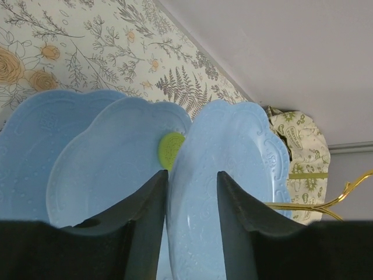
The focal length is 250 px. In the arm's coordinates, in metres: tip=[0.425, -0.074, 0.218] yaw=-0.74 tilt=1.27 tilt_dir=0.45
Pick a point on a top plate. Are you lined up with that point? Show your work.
Top plate: at (240, 152)
Spot straight below the gripper: (187, 174)
Gap right in the image ≈ 0.056 m
Gap up in the image ≈ 0.022 m
Image right, in the arm's axes = (cos(yaw), sin(yaw)) = (cos(-0.74), sin(-0.74)) = (0.738, -0.674)
Image up, in the arm's axes = (-sin(yaw), cos(yaw)) = (0.674, 0.738)
Move = gap right × image right + gap up × image up = 0.056 × (0.738, -0.674) + 0.022 × (0.674, 0.738) = (0.056, -0.022) m
Goal = tip + move = (0.425, -0.074) + (0.056, -0.022) = (0.481, -0.096) m
Distance to move = √(0.056² + (-0.022)²) = 0.060 m
Lined up (within 0.02 m)? 0.060 ≥ 0.02, so no
